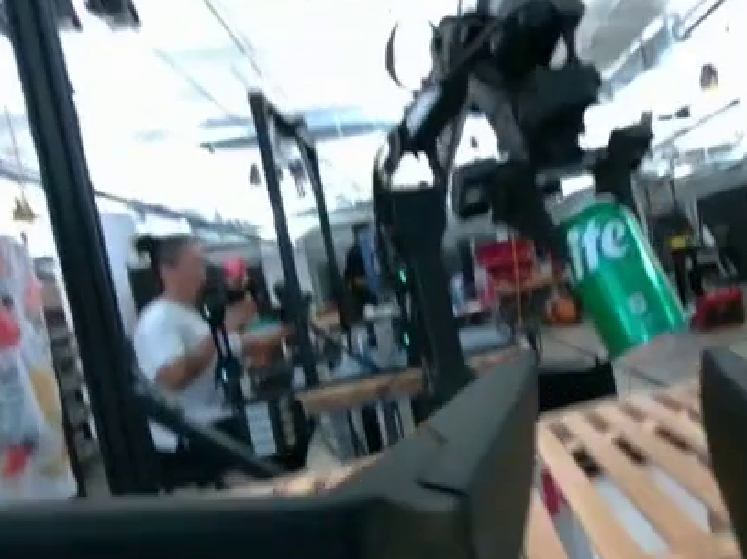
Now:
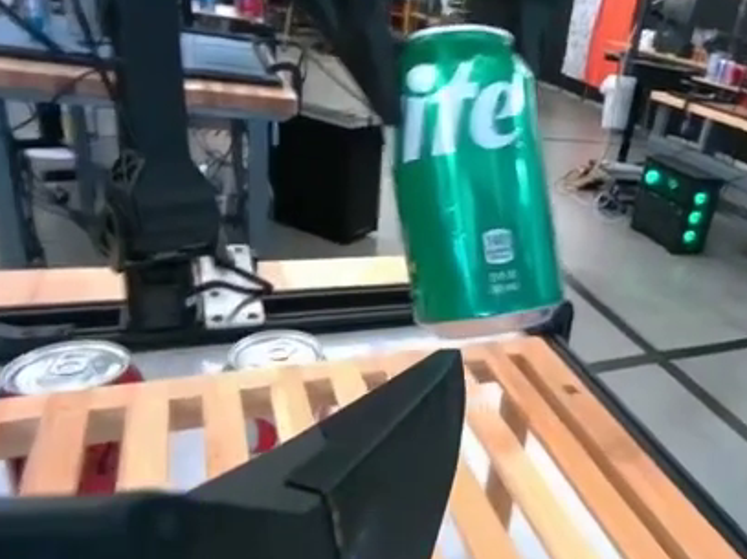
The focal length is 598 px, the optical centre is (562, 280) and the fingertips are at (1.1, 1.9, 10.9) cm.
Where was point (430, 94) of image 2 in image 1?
[579, 242]
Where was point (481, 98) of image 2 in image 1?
[604, 233]
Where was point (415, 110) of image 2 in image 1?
[575, 253]
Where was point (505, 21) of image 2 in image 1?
[609, 188]
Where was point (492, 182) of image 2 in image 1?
[629, 274]
